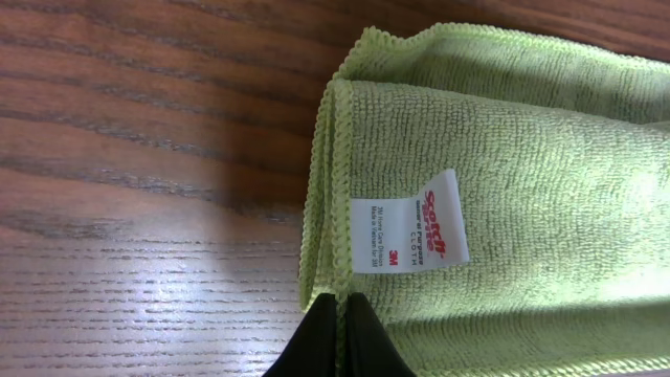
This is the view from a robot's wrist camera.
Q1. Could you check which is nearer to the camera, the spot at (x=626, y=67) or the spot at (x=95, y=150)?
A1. The spot at (x=95, y=150)

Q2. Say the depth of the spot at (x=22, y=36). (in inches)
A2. 3.9 in

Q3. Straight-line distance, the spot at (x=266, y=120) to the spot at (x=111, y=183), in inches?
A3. 2.1 in

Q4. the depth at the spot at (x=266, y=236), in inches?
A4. 4.9 in

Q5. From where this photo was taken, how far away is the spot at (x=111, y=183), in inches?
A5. 4.3 in

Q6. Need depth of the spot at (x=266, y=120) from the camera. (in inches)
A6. 4.6 in

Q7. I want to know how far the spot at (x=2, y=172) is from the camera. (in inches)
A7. 4.1 in

